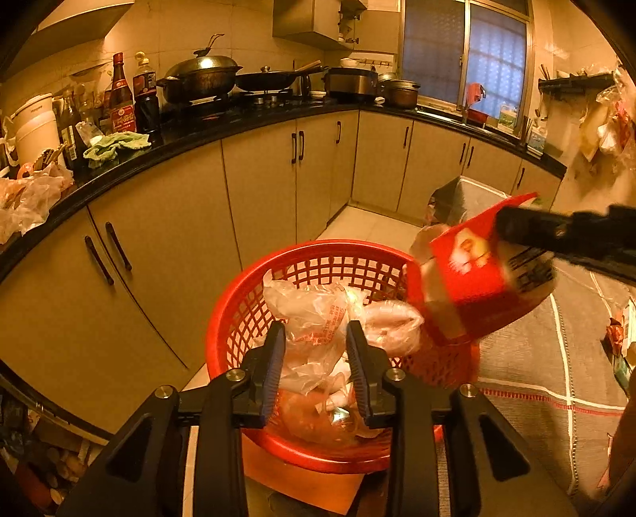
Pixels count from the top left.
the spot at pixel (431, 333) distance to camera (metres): 0.129
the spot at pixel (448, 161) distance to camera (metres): 1.240
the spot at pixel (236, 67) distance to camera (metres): 0.633
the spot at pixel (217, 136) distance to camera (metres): 0.537
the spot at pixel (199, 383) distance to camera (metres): 0.751
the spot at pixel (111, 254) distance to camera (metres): 0.383
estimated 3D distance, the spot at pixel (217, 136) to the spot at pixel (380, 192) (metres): 1.290
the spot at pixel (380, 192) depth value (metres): 1.607
